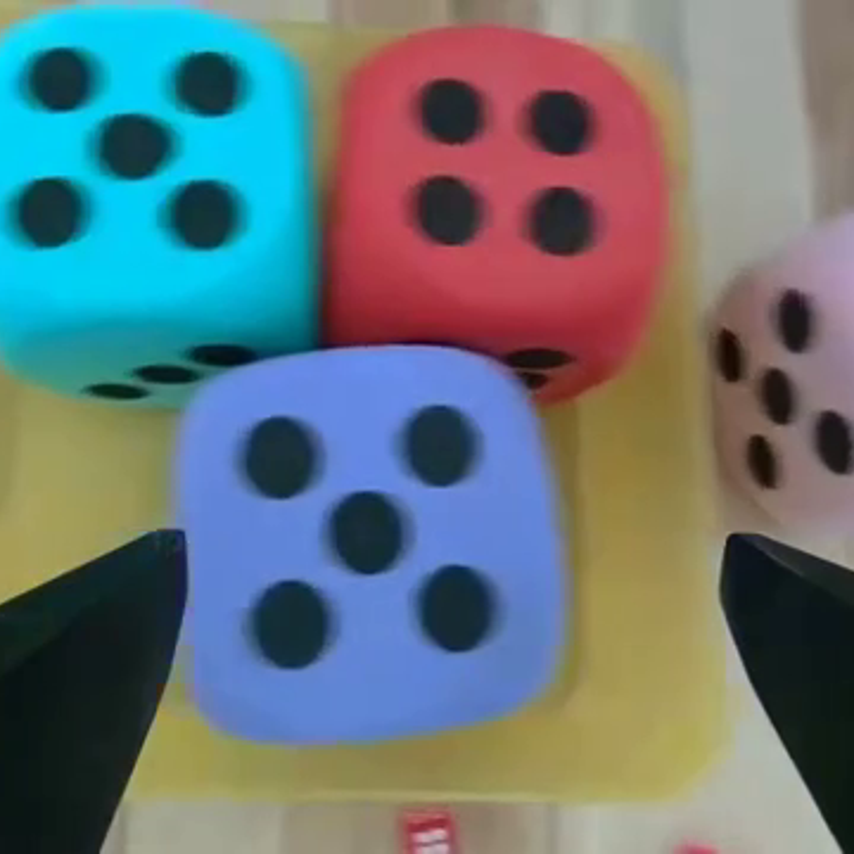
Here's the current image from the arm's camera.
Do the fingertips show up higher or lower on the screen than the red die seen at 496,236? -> The fingertips are lower in the picture.
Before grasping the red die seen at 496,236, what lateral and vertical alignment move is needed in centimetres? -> Just 1.3 centimetres right and 3.6 centimetres up.
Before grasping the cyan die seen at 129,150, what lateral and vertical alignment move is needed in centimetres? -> Just 6.7 centimetres left and 5.3 centimetres up.
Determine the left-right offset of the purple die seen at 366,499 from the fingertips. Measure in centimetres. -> About 1.5 centimetres left, I think.
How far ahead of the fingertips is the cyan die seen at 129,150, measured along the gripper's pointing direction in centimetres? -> 8.1 centimetres along the approach axis.
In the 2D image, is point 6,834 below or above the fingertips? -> Point 6,834 appears below the fingertips in the 2D image.
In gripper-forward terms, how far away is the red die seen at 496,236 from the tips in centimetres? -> The red die seen at 496,236 is 7.8 centimetres ahead.
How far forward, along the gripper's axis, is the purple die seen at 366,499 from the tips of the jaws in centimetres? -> Roughly 4.5 centimetres.
